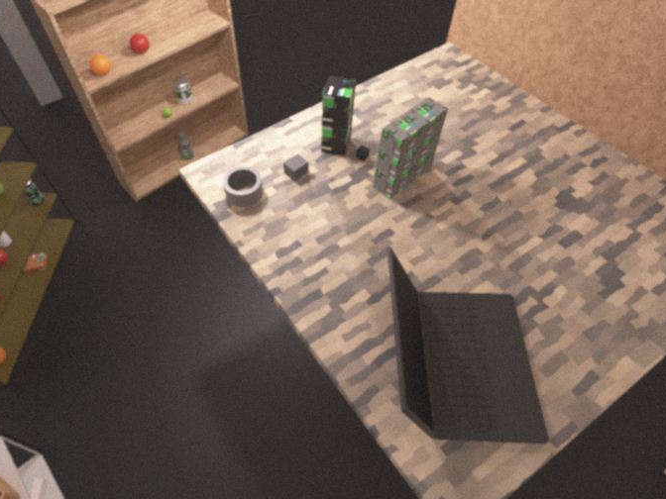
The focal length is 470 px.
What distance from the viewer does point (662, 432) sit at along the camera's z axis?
178.1 centimetres

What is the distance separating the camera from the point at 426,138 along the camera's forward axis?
45.56 inches

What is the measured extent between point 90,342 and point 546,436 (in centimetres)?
167.8

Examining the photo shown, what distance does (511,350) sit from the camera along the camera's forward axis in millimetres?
1002

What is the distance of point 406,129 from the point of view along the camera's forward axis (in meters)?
1.094

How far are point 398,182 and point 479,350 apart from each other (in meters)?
0.451

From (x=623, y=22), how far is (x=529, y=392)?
2.989ft

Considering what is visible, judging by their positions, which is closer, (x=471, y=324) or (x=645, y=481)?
(x=471, y=324)

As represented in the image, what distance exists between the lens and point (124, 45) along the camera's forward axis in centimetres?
191.0

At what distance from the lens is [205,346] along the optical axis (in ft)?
6.139

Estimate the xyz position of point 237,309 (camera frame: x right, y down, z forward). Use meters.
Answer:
(-0.409, 0.254, 1.971)

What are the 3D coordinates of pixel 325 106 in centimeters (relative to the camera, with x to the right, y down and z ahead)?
(-2.2, -36.2, 119.6)

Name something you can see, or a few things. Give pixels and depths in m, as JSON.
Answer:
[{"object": "box", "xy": [337, 115], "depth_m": 1.211}, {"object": "laptop", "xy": [463, 364], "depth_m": 0.978}, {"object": "block", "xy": [295, 167], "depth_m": 1.235}]

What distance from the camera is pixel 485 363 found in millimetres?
982

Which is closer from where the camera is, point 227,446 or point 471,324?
point 471,324

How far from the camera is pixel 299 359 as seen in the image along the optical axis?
186.0 cm

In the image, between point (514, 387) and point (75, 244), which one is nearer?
point (514, 387)

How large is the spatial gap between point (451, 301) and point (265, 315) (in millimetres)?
1065
